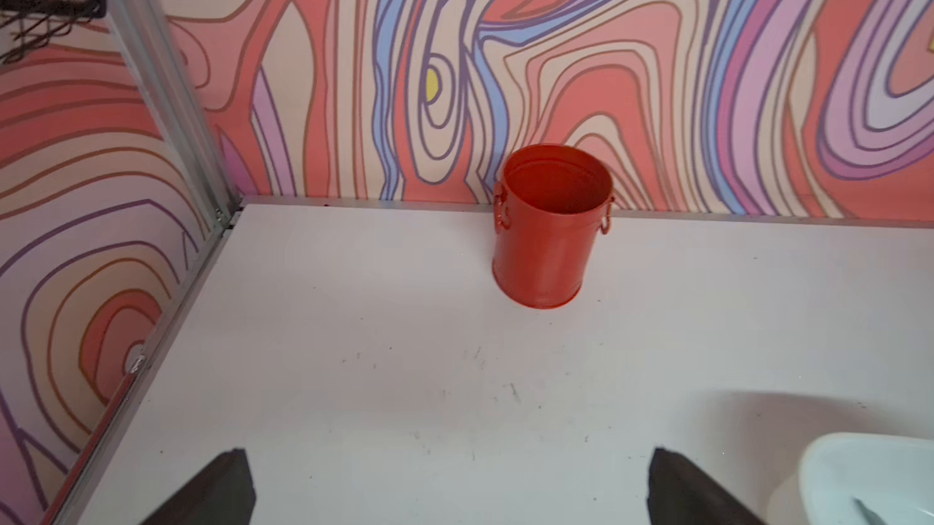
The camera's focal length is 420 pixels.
### distance from fingertips to the red cup seen at (x=554, y=198)? Use inches.
Looks like 13.8 inches.

